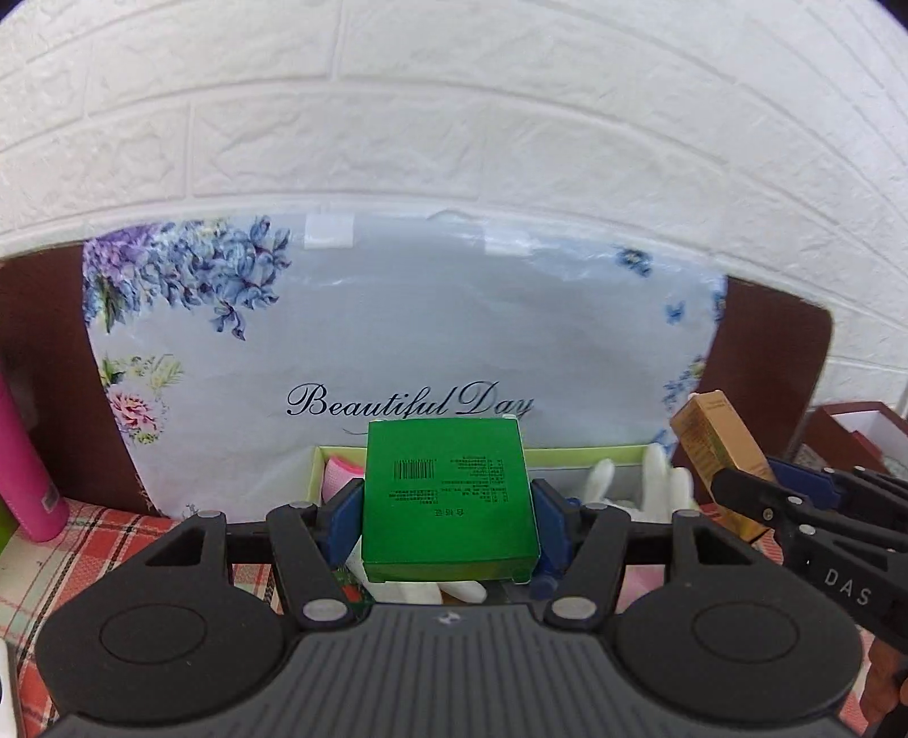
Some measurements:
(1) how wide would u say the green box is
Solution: 2.2 in
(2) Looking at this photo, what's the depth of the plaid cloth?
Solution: Around 11.0 in.
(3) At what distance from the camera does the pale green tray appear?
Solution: Roughly 12.0 in from the viewpoint.
